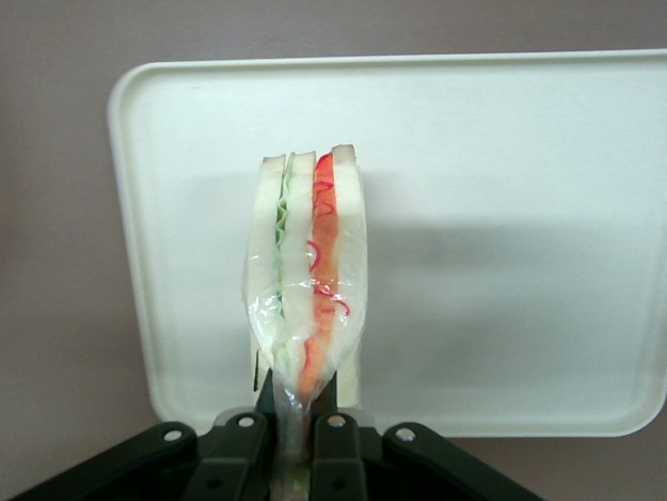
Please determine whether the point at (233, 428) is closer to the camera than the tray at (503, 240). (Y/N)

Y

From where this photo was taken, how far away is the point at (501, 444)? No need to be exact.

Roughly 0.32 m from the viewpoint.

Depth estimate for the point at (296, 312), please. No need to be exact.

Maybe 0.15 m.

Checking: how far is the point at (264, 373) from the sandwich at (307, 283)? No need to be exact.

About 0.04 m apart.

What's the depth of the sandwich at (307, 283) in this frame? No need to be exact.

It's about 0.16 m away.

In this picture, how far from the camera is the point at (264, 373)? No need to be exact.

Roughly 0.16 m from the viewpoint.

